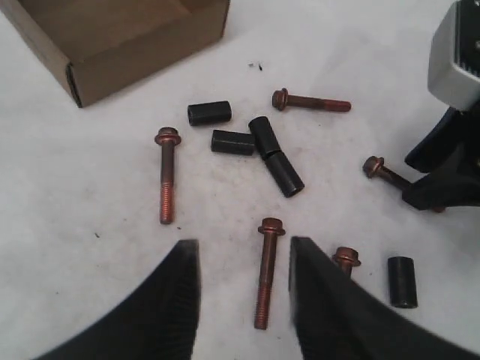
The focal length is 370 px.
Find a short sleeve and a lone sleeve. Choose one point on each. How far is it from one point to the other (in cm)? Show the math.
Short sleeve: pixel (209, 113), depth ≈ 28.7 cm
Lone sleeve: pixel (401, 281), depth ≈ 25.8 cm
Offset across the image ≈ 18.3 cm
Depth offset = 28.7 − 25.8 = 2.9 cm
Distance = √(offset across the image² + depth offset²) = √(18.3² + 2.9²) = 18.5 cm
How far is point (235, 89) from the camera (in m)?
0.313
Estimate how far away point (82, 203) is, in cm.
25.0
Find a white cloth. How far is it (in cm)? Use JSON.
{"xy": [98, 196], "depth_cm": 25.5}
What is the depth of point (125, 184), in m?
0.261
